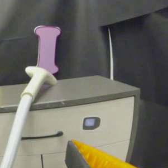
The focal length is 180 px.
I want to know how far the grey cabinet at pixel <45, 149> is from the camera. Roughly is fine. Write numbers in words.
=> Forty-three centimetres
From where this photo was taken, how far away is the point at <152, 88>? Roughly is fine. Write numbers in words.
=> Seventy-eight centimetres
Depth estimate for the point at <97, 38>, please. Roughly is fine. Write numbers in words.
=> Ninety-five centimetres
What's the camera's distance to the point at <99, 28>? Roughly is fine. Write numbers in words.
=> Ninety-four centimetres
Which of the point at <15, 62> or the point at <56, 99> is the shorter distance from the camera?
=> The point at <56, 99>
